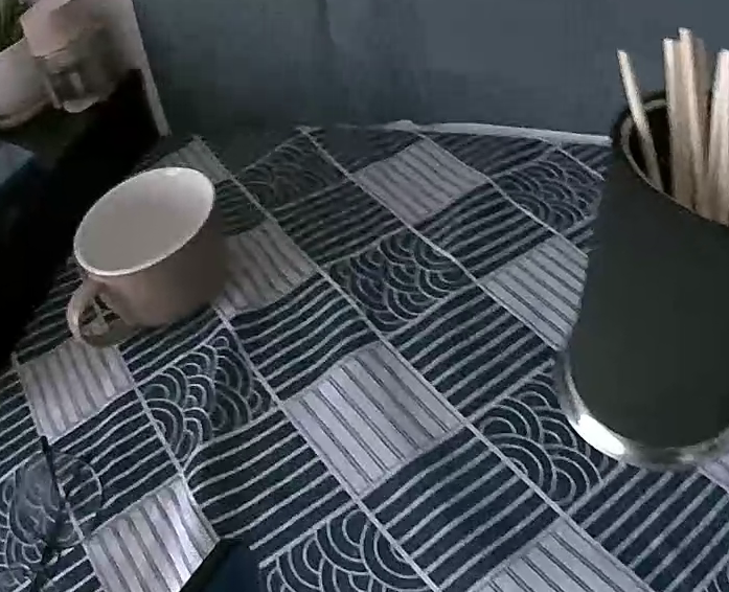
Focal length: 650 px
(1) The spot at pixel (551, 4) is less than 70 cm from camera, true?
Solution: Yes.
